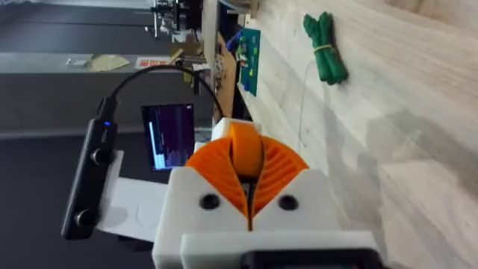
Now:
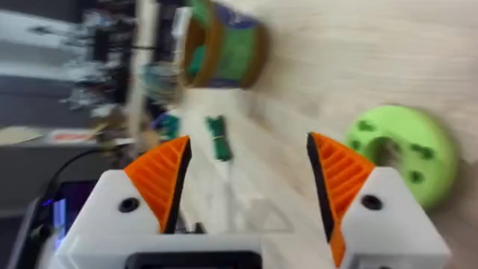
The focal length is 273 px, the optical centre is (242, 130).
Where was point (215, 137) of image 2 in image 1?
[318, 47]
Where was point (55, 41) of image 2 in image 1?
out of view
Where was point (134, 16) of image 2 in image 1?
out of view
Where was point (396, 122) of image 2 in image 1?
out of view
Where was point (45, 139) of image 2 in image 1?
[133, 65]
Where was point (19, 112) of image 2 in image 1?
[110, 41]
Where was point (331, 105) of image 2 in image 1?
out of view
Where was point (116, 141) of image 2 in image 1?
[193, 67]
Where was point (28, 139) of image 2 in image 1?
[119, 66]
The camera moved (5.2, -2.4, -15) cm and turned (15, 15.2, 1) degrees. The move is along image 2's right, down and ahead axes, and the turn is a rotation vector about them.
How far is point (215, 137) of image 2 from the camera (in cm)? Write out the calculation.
Match in image 1: (318, 47)
Lens distortion: small
With the camera's turn undone = (318, 47) rotated by (-15, -15.2, -1) degrees = (241, 122)
Shift in x = 241 - 215 = 26 px
Pixels from centre = 241 - 242 = -1 px
Depth = (focal length * move right - pixels from centre * move ahead) / shift = (273 * 5.2 - (-1) * (-15)) / 26 = (1419.6 - 15) / 26 = 1404.6 / 26 = 54.0 cm
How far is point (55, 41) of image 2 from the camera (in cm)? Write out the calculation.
Match in image 1: out of view, so can't triangulate
Depth: about 466.3 cm
